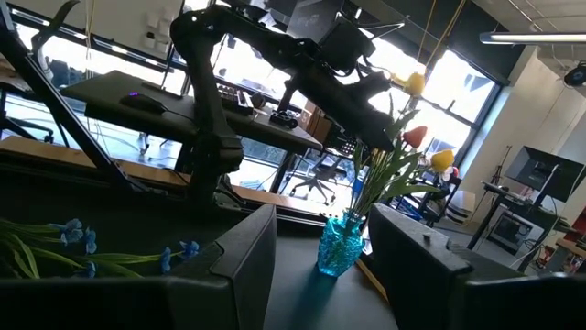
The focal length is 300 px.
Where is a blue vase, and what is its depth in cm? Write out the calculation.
Location: (342, 242)
Opposite edges: (331, 275), (351, 215)
Size in the image = sqrt((351 - 331)**2 + (275 - 215)**2) = 63 px
Physical size ~ 12.2 cm
Distance from the camera = focal length * physical size / size in the image = 300 * 12.2 / 63 = 58.1 cm
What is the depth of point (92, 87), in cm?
93.7
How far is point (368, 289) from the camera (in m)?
0.586
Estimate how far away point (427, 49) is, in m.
3.968
